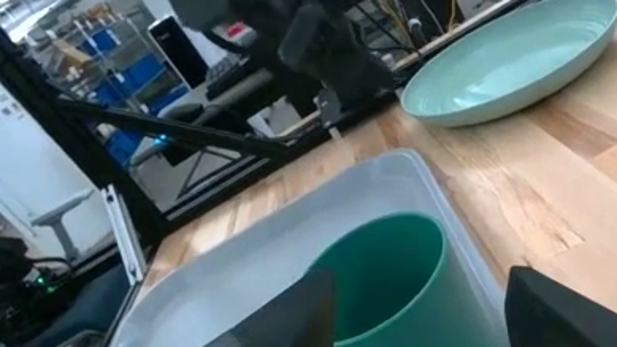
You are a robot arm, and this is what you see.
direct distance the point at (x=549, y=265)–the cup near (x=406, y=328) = 16 centimeters
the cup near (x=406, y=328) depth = 19 centimeters
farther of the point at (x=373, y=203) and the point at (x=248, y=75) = The point at (x=248, y=75)
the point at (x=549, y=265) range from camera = 31 centimeters
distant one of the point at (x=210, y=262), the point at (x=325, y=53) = The point at (x=210, y=262)
